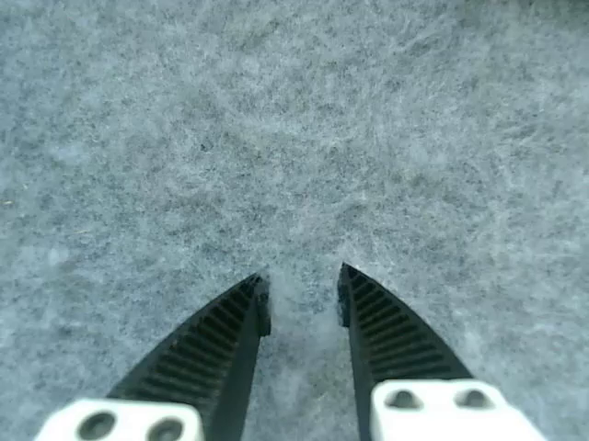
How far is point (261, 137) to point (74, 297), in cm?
Around 8 centimeters, point to point.
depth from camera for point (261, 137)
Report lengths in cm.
I'd estimate 13 centimeters.
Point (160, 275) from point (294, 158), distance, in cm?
Around 6 centimeters.
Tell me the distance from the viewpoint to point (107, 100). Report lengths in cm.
The depth is 14 centimeters.
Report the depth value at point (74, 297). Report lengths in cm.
Its depth is about 13 centimeters.
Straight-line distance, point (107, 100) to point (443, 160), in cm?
They're about 11 centimeters apart.
